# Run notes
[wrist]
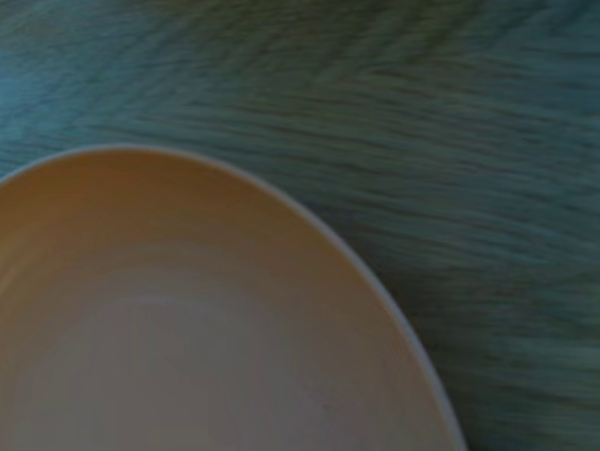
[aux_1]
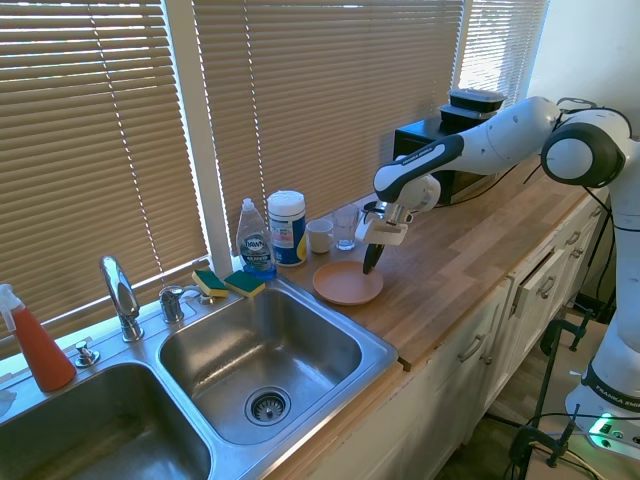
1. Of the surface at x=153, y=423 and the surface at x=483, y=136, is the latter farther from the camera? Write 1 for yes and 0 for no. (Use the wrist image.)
0
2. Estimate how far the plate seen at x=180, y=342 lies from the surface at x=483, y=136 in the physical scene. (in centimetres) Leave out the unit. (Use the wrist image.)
10.0
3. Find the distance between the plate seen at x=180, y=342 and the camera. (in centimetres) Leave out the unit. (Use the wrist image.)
18.2
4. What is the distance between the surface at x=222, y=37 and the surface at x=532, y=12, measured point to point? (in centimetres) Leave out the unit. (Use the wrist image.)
8.4
